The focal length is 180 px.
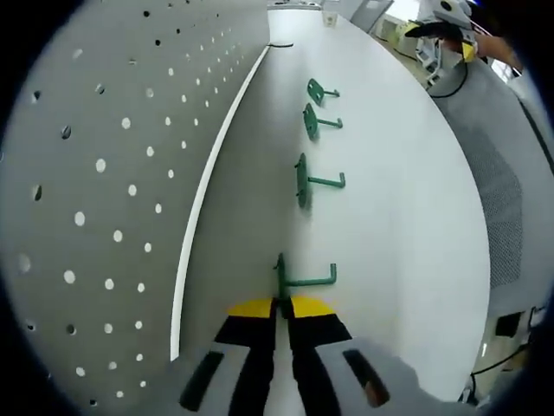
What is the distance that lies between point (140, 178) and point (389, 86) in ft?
1.23

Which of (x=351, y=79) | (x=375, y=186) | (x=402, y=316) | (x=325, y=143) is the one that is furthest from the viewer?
(x=351, y=79)

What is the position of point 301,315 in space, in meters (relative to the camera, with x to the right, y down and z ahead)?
(0.011, 0.051, 0.081)

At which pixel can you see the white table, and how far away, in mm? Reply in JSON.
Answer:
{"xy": [407, 191], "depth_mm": 149}

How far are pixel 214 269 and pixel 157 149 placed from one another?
0.10 m

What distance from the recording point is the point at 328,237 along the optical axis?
0.14 meters

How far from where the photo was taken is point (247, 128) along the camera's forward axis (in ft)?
0.61

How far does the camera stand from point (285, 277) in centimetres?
12.9

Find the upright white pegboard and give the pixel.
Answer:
[104,173]

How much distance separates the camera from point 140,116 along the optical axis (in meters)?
0.07

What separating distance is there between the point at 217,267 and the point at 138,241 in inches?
2.62

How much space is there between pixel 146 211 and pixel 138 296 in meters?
0.05

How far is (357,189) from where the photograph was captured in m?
0.15

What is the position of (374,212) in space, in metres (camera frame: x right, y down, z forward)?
(0.081, 0.001, 0.143)

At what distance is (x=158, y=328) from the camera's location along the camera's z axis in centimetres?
9.0

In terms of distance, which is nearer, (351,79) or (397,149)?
(397,149)

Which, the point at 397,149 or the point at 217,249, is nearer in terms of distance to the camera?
the point at 217,249

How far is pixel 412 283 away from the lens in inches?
4.62

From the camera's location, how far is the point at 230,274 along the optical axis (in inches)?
5.17
